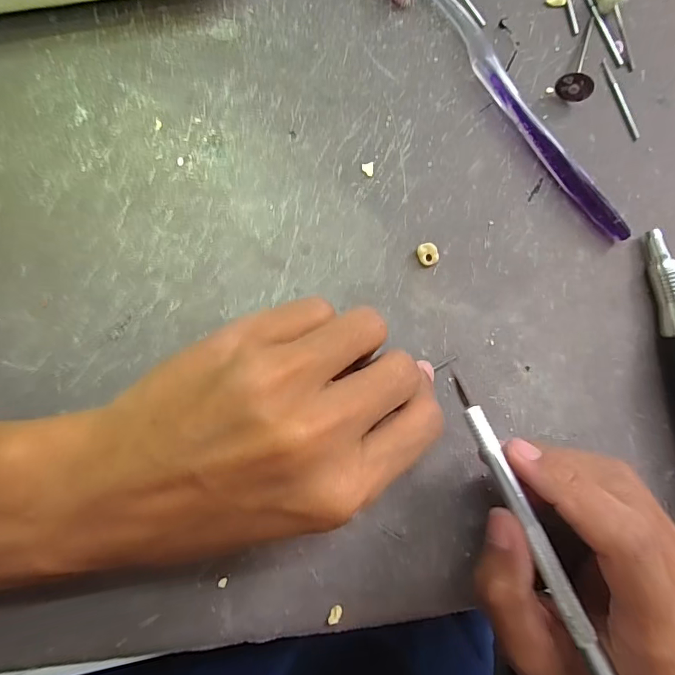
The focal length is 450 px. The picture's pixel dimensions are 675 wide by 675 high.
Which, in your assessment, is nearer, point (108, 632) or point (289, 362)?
point (289, 362)

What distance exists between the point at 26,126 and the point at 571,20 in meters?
0.259

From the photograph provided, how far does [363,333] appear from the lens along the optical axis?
15.5 cm

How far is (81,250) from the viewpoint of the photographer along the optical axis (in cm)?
19.6

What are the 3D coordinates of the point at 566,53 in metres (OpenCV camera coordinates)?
(0.116, -0.144, 0.211)

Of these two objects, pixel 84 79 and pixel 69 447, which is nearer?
pixel 69 447

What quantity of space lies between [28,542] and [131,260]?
4.25 inches

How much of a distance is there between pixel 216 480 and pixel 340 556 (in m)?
0.102

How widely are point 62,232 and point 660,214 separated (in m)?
0.284

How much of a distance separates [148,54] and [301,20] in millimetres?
70

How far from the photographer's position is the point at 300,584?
0.689 ft

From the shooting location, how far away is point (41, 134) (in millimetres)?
193

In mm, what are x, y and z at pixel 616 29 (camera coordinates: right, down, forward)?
(142, -157, 209)

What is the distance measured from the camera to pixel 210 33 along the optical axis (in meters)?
0.197

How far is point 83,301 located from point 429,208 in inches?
6.23

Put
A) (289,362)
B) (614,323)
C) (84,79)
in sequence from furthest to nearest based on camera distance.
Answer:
(614,323) → (84,79) → (289,362)

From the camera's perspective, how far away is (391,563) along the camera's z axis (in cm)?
21.3

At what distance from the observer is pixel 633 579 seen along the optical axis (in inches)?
5.50

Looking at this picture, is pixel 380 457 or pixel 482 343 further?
pixel 482 343

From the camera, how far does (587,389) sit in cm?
21.8

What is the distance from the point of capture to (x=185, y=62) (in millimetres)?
196

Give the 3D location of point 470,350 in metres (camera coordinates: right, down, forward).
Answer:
(0.065, 0.006, 0.213)

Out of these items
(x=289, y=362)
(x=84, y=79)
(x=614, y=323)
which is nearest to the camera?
(x=289, y=362)
